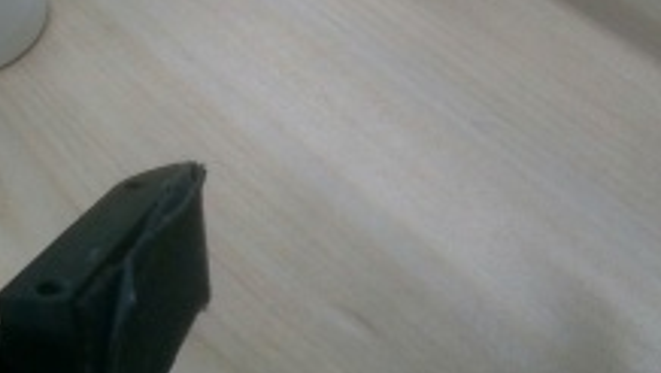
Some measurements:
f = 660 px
1. Tell me how far into the scene the point at [359, 198] sits, measured from the camera.
Around 137 mm.
2. Straight-line distance, the point at [156, 322] to the point at [134, 371]?
Around 7 mm.
3. Depth estimate for the point at [659, 295], please.
Around 123 mm.
4. Which one is closer to the lens, the point at [134, 371] or the point at [598, 195], in this image?
The point at [134, 371].
5. Work out how far the point at [432, 74] is from the camera's viewpoint.
Around 145 mm.
